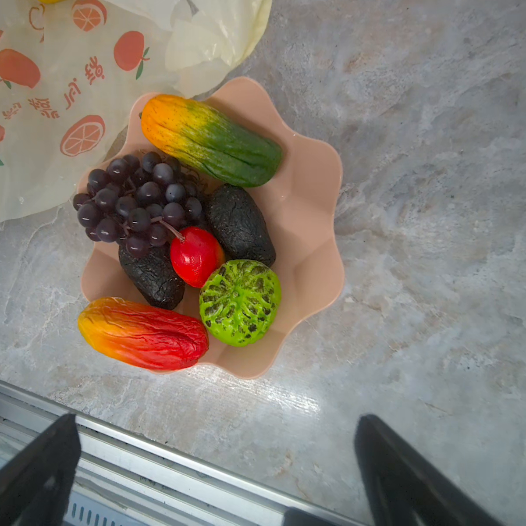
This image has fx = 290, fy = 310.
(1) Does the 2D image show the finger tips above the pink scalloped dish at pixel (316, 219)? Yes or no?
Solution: No.
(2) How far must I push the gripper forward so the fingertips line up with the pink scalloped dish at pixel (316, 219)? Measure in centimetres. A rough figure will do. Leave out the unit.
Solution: 20
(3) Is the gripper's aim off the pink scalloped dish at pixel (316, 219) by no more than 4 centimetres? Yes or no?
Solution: No.
